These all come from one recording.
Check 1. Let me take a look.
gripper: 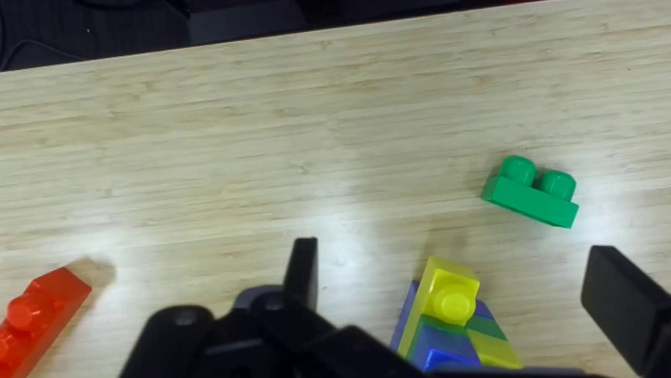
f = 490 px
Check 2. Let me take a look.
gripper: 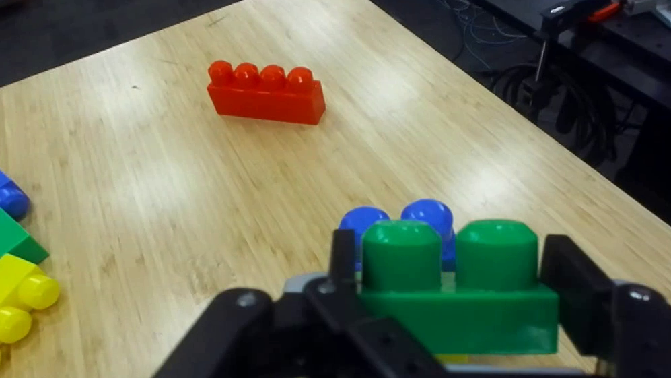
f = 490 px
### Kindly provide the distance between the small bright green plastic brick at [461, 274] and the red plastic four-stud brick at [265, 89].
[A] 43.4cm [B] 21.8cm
A

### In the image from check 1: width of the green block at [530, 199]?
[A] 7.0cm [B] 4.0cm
A

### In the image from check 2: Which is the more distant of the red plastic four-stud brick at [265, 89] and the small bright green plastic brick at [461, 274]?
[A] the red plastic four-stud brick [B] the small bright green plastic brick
A

